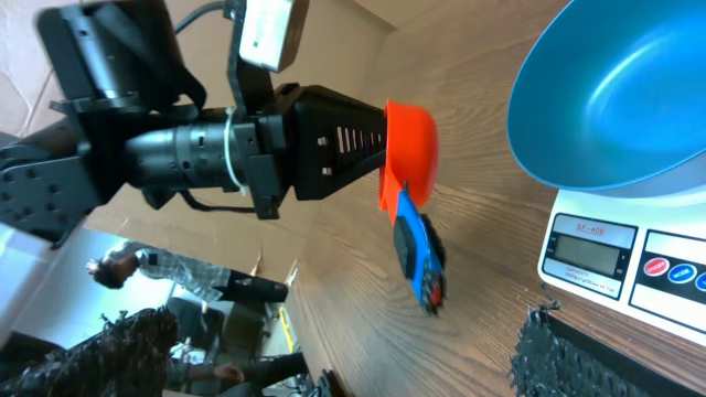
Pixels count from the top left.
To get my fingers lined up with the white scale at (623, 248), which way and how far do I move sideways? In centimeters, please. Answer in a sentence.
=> Laterally, the white scale lies away from the gripper tips by 20.1 cm right.
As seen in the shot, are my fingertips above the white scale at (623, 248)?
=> No.
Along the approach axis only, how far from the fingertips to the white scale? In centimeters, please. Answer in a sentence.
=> Moving straight along its axis, the tool tip reaches the level of the white scale after 15.2 cm.
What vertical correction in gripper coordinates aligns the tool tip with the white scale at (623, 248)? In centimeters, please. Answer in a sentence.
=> The gripper's vertical error to the white scale at (623, 248), expressed in its own frame, is 7.2 cm down.
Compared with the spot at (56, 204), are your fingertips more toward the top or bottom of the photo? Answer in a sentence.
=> The fingertips are nearer the bottom of the photo than the spot at (56, 204).
